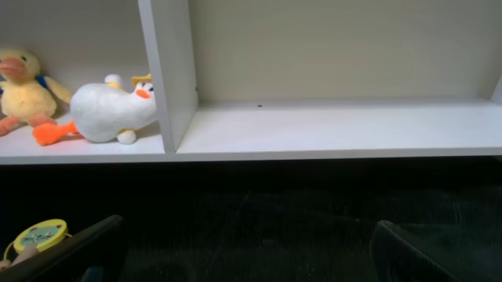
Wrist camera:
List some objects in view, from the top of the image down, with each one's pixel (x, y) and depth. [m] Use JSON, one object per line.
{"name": "yellow plush duck", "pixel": [26, 95], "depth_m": 0.376}
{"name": "white plush duck", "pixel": [100, 113], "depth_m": 0.310}
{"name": "yellow toy drum", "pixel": [46, 234], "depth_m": 0.301}

